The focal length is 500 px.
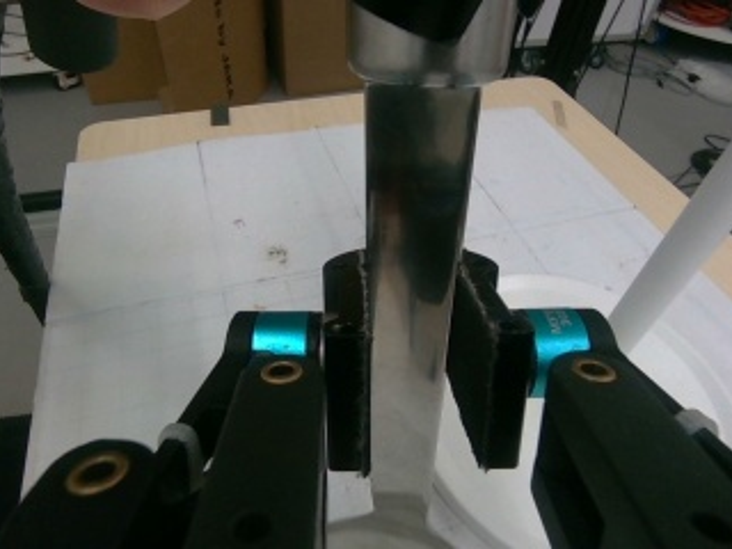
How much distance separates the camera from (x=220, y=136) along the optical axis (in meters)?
0.535

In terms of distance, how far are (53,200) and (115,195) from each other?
1177 mm

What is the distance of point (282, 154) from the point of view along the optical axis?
49.9cm

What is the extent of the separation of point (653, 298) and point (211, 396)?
22.3 cm

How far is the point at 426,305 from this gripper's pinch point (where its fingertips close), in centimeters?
2.4

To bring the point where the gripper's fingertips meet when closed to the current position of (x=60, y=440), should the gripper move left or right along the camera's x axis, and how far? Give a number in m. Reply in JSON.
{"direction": "left", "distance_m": 0.183}

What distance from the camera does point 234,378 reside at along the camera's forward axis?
3.01 inches

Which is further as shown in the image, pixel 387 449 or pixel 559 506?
pixel 387 449

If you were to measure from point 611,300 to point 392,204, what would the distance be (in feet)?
1.125

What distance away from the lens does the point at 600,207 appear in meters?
0.473

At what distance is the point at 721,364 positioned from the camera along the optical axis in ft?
1.164

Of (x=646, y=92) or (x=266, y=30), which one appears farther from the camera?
(x=646, y=92)

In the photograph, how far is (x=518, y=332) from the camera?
0.249 feet

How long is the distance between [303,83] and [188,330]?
166.2cm

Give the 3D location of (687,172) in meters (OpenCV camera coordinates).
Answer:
(1.189, -0.377, 1.858)

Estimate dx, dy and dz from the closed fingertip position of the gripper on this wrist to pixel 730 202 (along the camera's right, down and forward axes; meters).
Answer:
(0.131, -0.034, 0.077)

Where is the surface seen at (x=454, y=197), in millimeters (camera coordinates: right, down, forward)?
(14, -12, 79)

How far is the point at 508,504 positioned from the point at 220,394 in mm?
241

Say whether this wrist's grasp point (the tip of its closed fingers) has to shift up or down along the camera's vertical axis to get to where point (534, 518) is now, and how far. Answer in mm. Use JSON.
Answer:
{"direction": "down", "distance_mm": 122}

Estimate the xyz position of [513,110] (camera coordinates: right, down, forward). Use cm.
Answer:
(17.5, -19.5, 59.4)

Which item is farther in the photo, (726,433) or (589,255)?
(589,255)

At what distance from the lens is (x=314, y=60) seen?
1781mm

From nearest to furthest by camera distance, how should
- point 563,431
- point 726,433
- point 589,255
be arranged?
point 563,431 < point 726,433 < point 589,255

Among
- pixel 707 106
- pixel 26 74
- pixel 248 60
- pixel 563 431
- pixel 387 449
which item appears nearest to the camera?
pixel 563 431

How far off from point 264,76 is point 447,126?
74.97 inches

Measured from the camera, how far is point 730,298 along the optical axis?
41.1cm

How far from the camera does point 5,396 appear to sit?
39.42 inches
